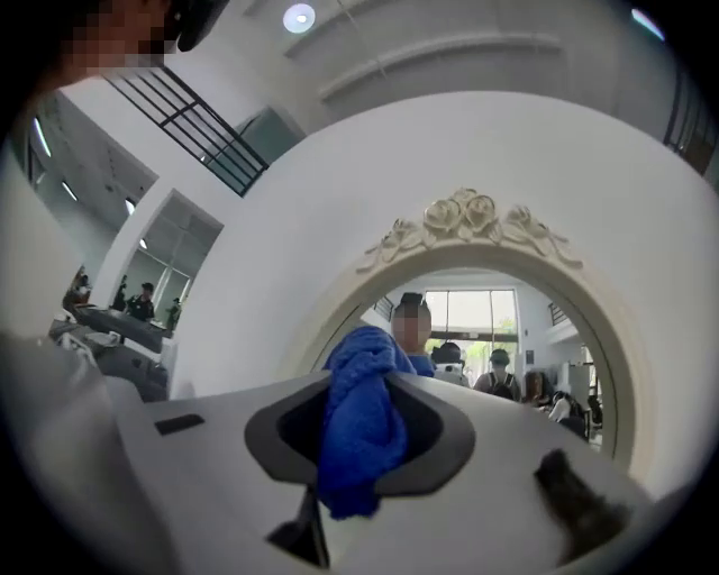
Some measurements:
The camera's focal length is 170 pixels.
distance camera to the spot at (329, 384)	8.8cm
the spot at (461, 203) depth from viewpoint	19.9cm
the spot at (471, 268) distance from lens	22.1cm
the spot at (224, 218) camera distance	164.5cm
